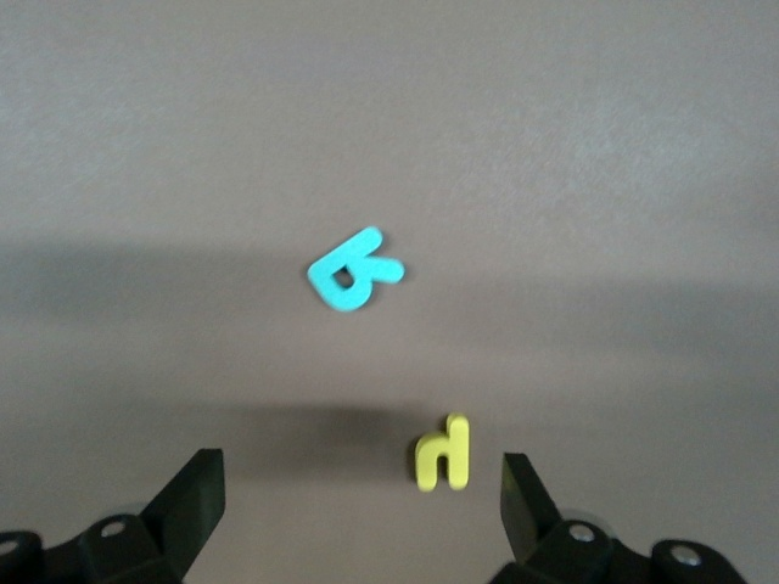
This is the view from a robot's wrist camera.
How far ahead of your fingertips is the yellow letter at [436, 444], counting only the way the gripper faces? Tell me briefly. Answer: About 4.6 cm.
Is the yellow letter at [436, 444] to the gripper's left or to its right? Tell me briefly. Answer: Looks like right.
